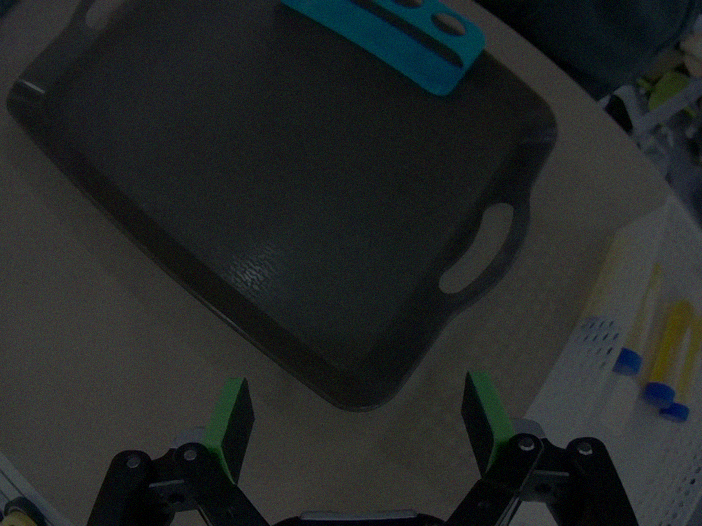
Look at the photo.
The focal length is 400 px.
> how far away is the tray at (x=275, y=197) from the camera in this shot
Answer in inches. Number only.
10
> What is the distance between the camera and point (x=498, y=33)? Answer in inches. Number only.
13
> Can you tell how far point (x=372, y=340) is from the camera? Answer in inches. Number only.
10
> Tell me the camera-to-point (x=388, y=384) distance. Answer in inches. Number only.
9
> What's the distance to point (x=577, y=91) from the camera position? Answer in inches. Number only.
13
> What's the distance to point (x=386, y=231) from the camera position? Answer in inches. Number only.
11
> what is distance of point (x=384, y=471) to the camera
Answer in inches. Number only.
10
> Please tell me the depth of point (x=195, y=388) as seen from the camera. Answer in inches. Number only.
10
